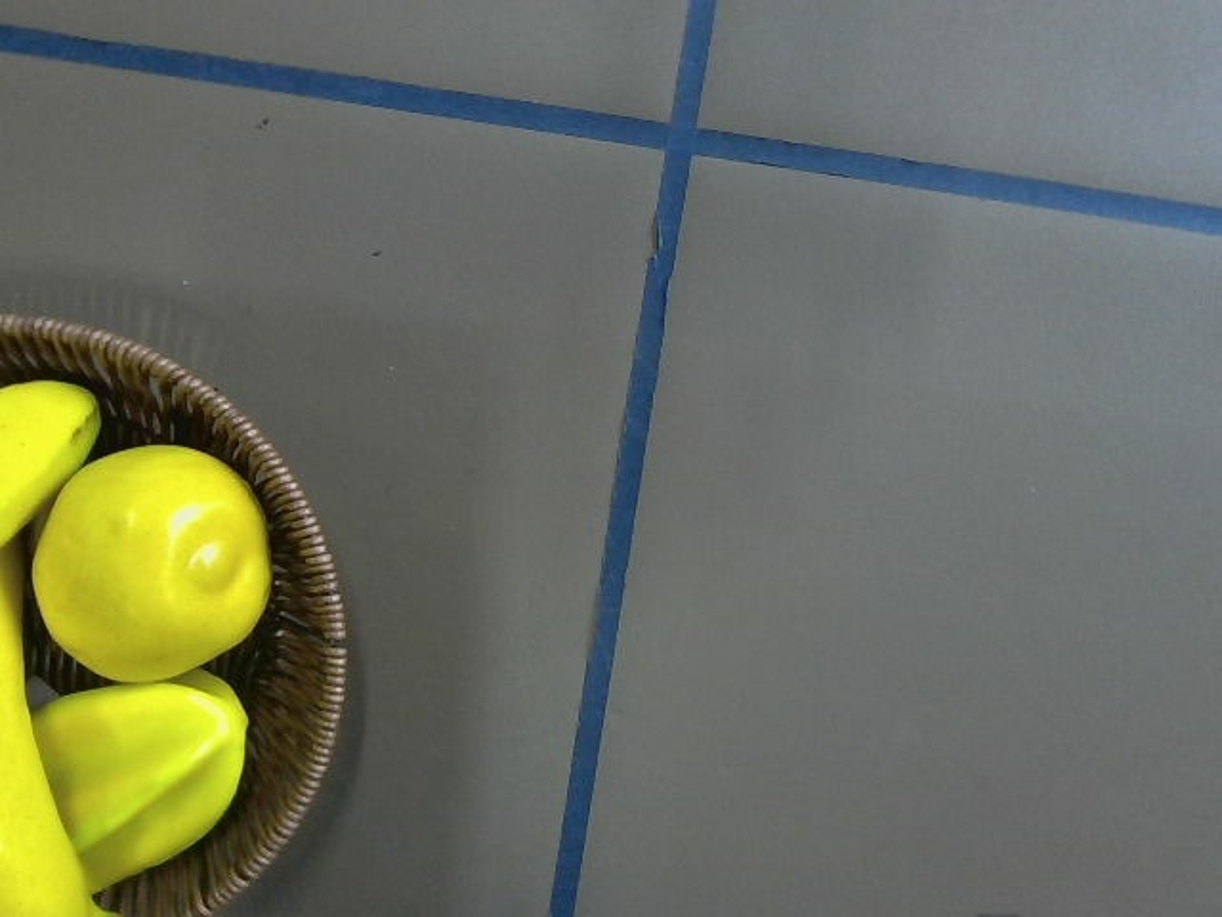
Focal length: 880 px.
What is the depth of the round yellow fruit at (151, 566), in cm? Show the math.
Actual size ≈ 7.6 cm
Endpoints: (135, 449), (168, 678)
Apparent size = √((168 - 135)² + (678 - 449)²) = 231 px
Distance from the camera = focal length × actual size / apparent size = 880 × 7.6 / 231 = 29.0 cm
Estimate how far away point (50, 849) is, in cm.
26.2
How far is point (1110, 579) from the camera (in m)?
0.35
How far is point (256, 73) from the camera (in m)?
0.34
